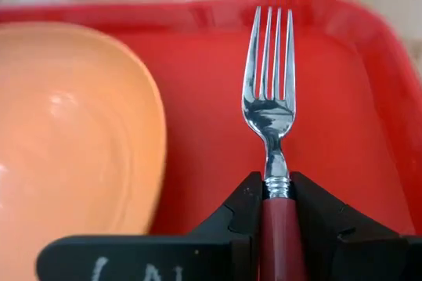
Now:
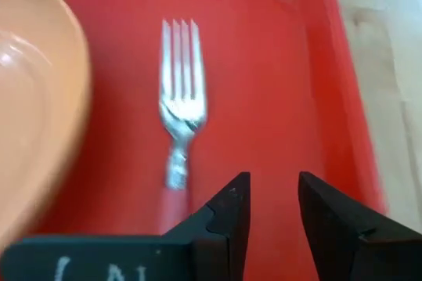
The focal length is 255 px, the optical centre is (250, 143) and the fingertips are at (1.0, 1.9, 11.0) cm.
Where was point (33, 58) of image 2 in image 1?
[102, 106]
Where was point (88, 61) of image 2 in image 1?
[163, 111]
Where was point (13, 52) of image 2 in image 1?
[84, 100]
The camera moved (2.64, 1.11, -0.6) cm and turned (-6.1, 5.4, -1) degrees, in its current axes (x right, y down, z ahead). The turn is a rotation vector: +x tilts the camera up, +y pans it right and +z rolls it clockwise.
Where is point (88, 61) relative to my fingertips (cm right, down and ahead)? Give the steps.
Match in image 1: (163, 111)
Lens distortion: small
With the camera's turn undone = (163, 111) rotated by (6.1, -5.4, 1) degrees = (134, 79)
Shift in x = 134 - 88 = 46 px
Pixels from centre = 134 - 250 = -116 px
Depth = (focal length * move right - pixels from centre * move ahead) / shift = (255 * 2.64 - (-116) * (-0.6)) / 46 = (673.2 - 69.6) / 46 = 603.6 / 46 = 13.1 cm
Right of the camera = (x - centre x) * depth / focal length = (88 - 250) * 13.1 / 255 = -8.3 cm
Down from the camera = (y - centre y) * depth / focal length = (61 - 143) * 13.1 / 255 = -4.2 cm
From the fingertips = (right, down, depth) - fingertips = (-8.3, -4.2, 13.1) - (1.0, 1.9, 11.0) = (-9.3, -6.1, 2.1) cm
Is that point where the fingertips would close? no
